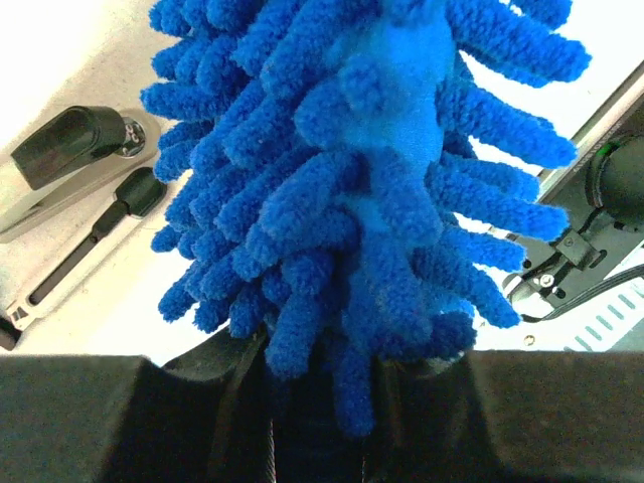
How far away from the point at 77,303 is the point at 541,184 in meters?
0.362

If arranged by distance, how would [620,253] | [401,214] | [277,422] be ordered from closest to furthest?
[401,214]
[277,422]
[620,253]

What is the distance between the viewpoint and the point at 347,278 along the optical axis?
0.269ft

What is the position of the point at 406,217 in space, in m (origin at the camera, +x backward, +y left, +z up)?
(-0.071, -0.015, 0.004)

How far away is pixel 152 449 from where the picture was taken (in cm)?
3.6

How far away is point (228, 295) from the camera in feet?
0.293

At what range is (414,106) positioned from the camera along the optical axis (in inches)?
2.97

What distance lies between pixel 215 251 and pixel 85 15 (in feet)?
0.903

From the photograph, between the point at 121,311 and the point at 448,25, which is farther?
the point at 121,311

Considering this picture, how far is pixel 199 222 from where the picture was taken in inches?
3.49

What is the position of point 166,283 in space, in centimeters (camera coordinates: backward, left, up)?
(-30.0, 11.9, -3.2)

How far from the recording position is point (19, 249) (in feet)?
0.983

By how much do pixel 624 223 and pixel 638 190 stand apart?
1.78 inches

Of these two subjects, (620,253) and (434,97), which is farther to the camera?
(620,253)

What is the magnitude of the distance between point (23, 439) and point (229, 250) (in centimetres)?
5.8

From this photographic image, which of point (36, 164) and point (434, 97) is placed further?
point (36, 164)

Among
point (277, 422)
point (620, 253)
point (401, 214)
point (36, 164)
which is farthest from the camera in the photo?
point (620, 253)

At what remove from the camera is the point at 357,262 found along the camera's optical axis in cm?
8.1

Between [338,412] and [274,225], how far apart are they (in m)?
0.041

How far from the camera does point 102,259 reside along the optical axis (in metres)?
0.291

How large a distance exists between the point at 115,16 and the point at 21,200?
0.138 metres

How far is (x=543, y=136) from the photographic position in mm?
77

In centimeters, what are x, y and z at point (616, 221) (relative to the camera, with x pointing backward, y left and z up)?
(-27.5, -20.7, 1.4)
